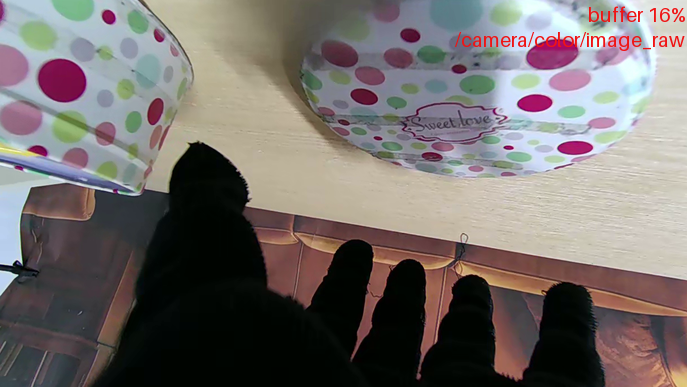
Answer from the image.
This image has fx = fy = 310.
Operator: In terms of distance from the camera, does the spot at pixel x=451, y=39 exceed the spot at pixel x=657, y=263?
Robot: no
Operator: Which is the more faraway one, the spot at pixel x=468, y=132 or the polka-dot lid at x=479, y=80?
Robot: The spot at pixel x=468, y=132 lies farther out.
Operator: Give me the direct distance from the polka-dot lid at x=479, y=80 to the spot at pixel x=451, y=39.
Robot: 2.1 cm or so.
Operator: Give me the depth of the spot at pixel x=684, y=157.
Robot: It's roughly 13.9 cm from the lens.
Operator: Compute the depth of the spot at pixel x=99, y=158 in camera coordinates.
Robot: The depth is 12.0 cm.
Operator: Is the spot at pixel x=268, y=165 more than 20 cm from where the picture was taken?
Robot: yes
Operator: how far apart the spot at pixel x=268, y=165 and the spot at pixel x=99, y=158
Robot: They're about 19.0 cm apart.
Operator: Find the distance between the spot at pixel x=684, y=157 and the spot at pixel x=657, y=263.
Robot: Approximately 29.4 cm.
